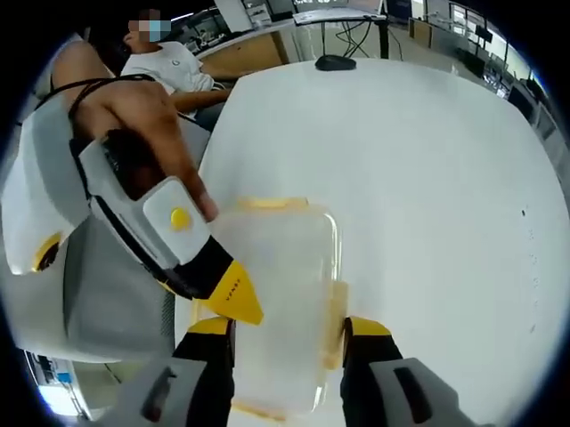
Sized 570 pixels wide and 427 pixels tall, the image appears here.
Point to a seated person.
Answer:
(169,67)

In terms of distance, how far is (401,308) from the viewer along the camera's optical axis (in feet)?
0.507

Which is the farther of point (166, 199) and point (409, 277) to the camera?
point (409, 277)

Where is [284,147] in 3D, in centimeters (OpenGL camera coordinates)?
(-0.2, 12.1, -26.0)

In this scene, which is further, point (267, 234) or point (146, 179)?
point (267, 234)

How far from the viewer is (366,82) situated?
11.02 inches

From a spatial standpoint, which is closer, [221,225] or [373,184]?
[373,184]

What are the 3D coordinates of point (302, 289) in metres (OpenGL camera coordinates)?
(0.017, -0.064, -0.190)

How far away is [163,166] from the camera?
68mm

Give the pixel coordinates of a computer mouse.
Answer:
[334,62]

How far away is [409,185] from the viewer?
0.194m

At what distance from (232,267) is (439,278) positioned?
0.683 ft

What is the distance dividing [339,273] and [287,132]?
0.225 metres

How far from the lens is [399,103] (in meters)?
0.241

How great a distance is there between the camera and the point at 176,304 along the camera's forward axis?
22.1cm

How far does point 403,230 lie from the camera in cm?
18.0

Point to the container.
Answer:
(280, 285)

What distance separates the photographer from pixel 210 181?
278 mm

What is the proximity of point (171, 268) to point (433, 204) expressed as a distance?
0.849 feet

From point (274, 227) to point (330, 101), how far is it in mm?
253
